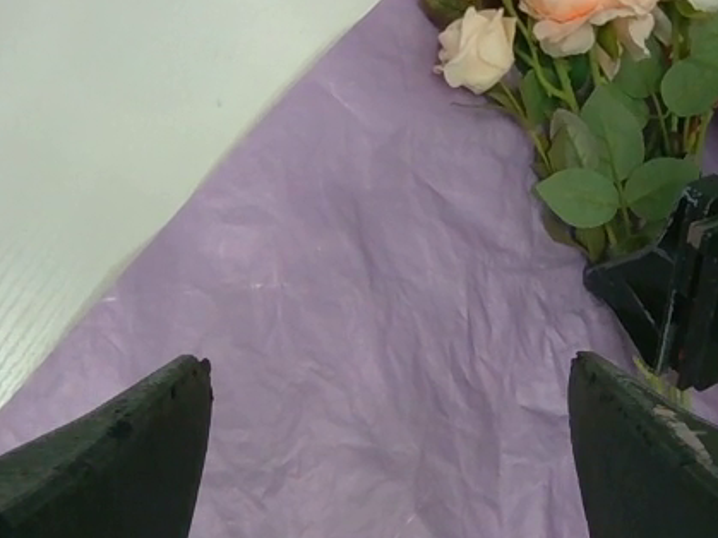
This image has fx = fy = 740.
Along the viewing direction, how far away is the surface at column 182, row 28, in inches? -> 14.1 in.
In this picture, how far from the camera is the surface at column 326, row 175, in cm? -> 36.9 cm.
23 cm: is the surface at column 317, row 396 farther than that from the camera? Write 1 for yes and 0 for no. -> 1
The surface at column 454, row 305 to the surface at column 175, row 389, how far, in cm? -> 26.7 cm.
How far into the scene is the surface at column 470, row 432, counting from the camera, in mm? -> 368 mm.
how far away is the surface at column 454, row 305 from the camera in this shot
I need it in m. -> 0.379 m.
